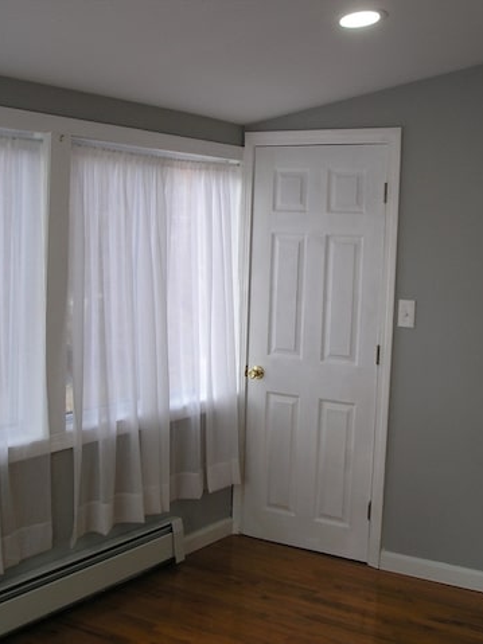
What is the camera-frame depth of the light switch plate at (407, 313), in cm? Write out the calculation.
Edges: (407, 299), (405, 328)
True span parallel to the image plane: about 13.7 cm
Span in the image = sqrt((407 - 405)^2 + (328 - 299)^2) = 29 px
Focal length: about 760 px
Distance from the camera = focal length * true span / span in the image = 760 * 13.7 / 29 = 359.0 cm
